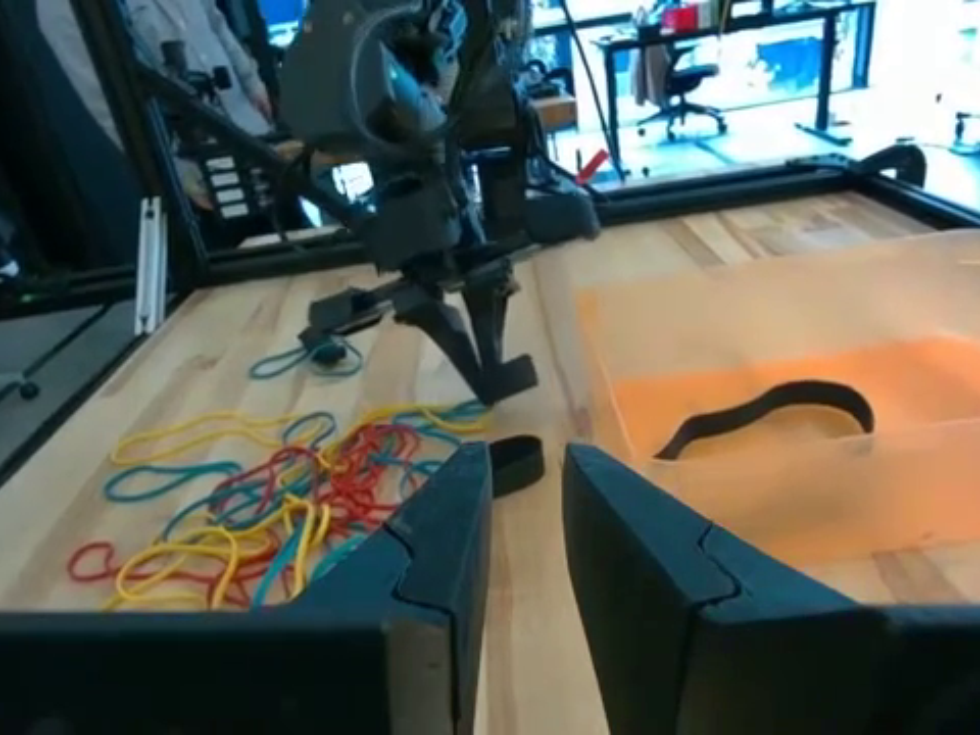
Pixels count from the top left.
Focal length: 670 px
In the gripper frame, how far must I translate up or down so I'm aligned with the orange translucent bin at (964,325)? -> 6.5 cm down
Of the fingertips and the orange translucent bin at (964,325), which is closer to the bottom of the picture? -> the fingertips
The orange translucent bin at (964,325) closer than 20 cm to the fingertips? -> no
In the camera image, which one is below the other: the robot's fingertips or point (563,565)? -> point (563,565)
